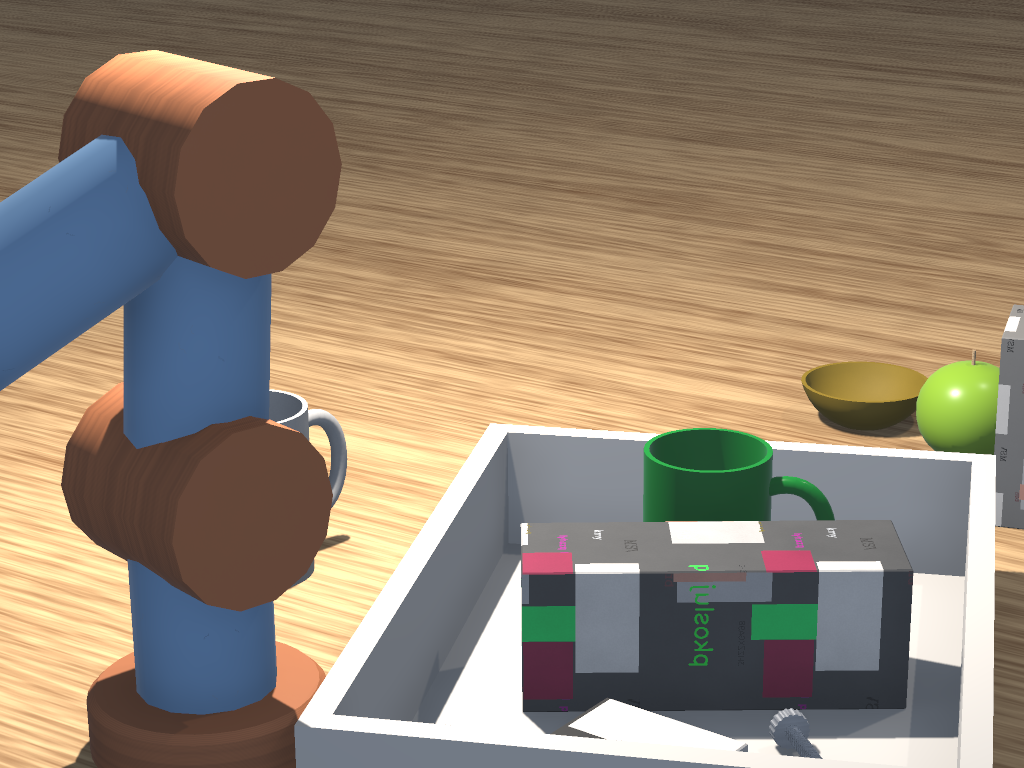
Q: For this image, determine the depth of the bolt at (792, 732). Roughly is fine.
A: 109 cm.
Q: From this vantage point, how far off is the point at (210, 275)? Roughly is fine.
A: 101 cm.
Q: Please identify which of the bowl at (863, 393) and the point at (801, 110) is nearest the camera.
A: The bowl at (863, 393).
Q: Distance, the bowl at (863, 393) to the bolt at (792, 732)? Roughly is fine.
A: 54 cm.
Q: Compare the point at (581, 707) with the point at (628, 511): which one is closer to the camera?
A: The point at (581, 707).
Q: Which is farther out, the point at (457, 620) or the point at (146, 479)?
A: The point at (457, 620).
